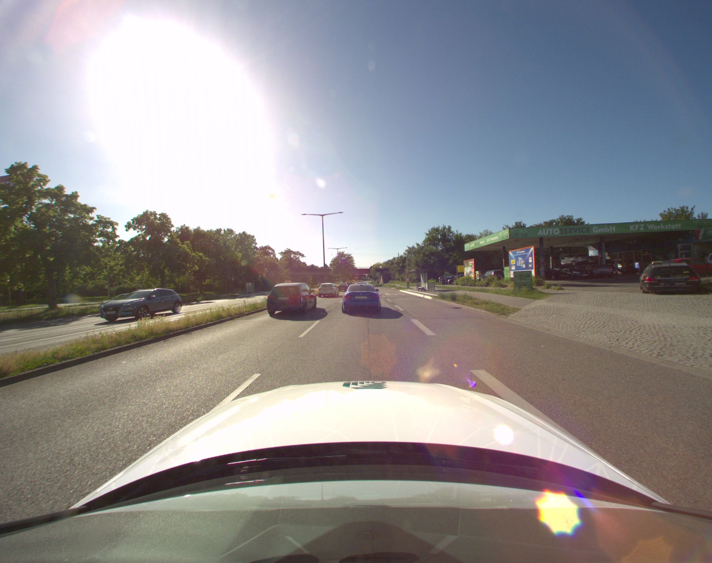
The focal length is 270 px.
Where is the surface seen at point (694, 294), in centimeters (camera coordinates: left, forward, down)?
(-1437, 1148, 63)

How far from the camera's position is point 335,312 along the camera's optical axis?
1346cm

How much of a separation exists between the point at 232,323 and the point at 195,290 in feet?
192

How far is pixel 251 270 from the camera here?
5691cm

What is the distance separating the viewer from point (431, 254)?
59.9 meters

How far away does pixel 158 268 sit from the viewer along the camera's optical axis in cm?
3207

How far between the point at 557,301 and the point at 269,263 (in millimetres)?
67799

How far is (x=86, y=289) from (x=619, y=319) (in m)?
70.2

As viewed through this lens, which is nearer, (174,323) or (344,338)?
(344,338)

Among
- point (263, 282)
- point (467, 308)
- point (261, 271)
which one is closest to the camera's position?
point (467, 308)

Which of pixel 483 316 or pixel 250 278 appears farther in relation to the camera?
pixel 250 278

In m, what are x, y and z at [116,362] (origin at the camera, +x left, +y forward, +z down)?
(4.96, 5.41, 1.65)

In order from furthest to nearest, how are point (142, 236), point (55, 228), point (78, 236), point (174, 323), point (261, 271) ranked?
point (261, 271), point (142, 236), point (78, 236), point (55, 228), point (174, 323)

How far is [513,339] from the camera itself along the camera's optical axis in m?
6.78

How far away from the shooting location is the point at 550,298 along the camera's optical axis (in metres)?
14.8

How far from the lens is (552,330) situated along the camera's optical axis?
7.87 m

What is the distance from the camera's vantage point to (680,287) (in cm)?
1204

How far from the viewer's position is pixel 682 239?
28283 mm

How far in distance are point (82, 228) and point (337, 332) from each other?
29262 millimetres

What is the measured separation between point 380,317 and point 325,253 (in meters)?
31.0

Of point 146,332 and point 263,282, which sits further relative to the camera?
point 263,282

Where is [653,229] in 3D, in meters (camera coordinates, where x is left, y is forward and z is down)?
(-29.87, 27.22, -5.13)

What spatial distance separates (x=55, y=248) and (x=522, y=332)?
108 ft
